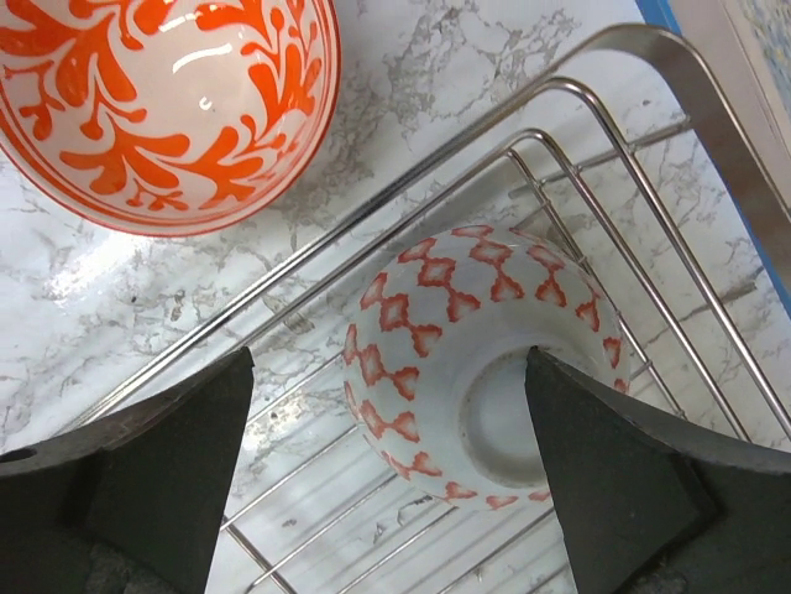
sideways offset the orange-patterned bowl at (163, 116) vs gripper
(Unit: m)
left: 0.090
